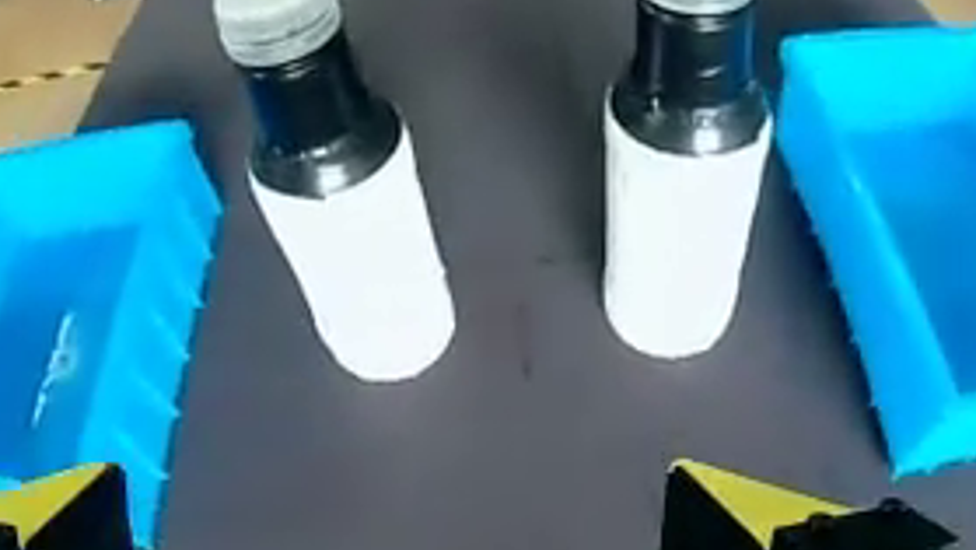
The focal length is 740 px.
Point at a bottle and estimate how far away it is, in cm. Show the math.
Location: (334, 159)
Endpoints: (255, 190), (411, 150)
Size in the image = √((411 − 255)² + (190 − 150)²) = 161 px
Physical size ≈ 5.8 cm
Distance from the camera = focal length × physical size / size in the image = 740 × 5.8 / 161 = 26.7 cm
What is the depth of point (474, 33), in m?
0.53
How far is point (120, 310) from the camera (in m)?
0.30
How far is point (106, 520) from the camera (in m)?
0.10
